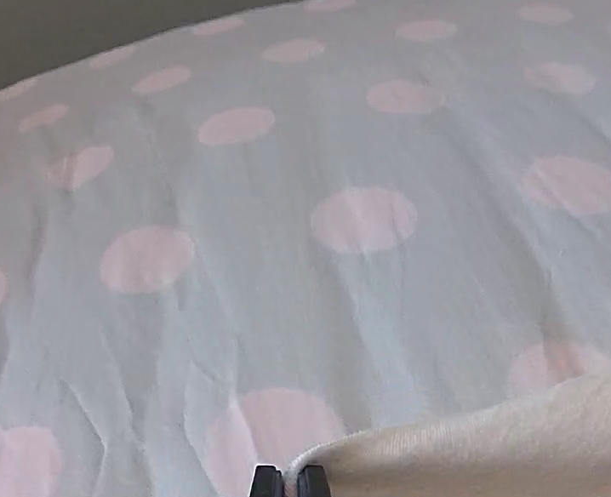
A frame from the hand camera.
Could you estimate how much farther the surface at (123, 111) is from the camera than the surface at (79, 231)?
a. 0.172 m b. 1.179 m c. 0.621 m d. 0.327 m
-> a. 0.172 m
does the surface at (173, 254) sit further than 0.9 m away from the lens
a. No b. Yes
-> a. No
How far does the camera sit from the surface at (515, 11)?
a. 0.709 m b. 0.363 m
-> a. 0.709 m
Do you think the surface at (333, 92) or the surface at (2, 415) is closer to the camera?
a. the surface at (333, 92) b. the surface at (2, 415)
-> b. the surface at (2, 415)
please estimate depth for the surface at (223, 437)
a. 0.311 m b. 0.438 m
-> a. 0.311 m
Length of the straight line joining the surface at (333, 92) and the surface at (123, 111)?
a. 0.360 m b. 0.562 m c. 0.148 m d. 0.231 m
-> d. 0.231 m
